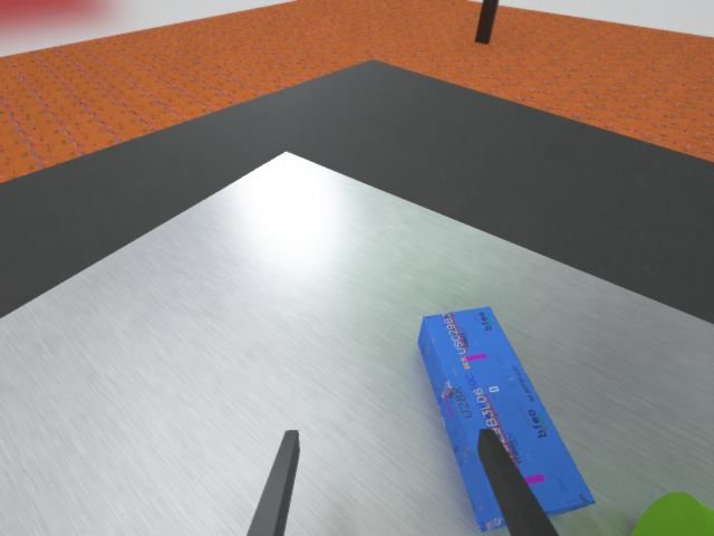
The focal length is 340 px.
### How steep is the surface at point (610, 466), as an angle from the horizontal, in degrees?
roughly 0°

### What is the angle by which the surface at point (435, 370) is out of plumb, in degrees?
roughly 0°

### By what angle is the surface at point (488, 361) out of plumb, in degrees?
roughly 90°

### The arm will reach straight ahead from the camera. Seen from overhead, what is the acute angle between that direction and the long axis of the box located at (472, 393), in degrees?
roughly 9°

